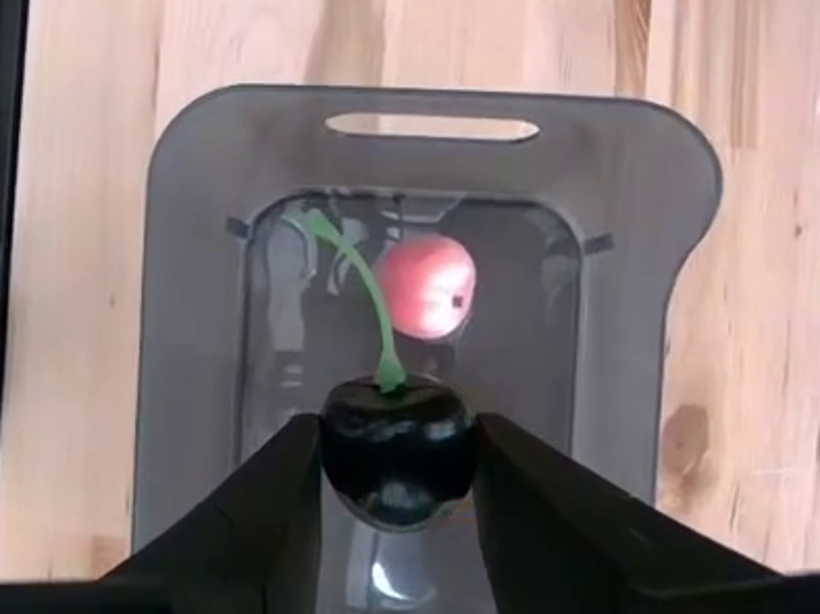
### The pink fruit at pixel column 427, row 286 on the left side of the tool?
no

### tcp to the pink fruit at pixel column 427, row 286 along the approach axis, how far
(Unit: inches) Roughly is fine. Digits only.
4

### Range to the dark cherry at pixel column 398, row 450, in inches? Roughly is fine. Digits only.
4

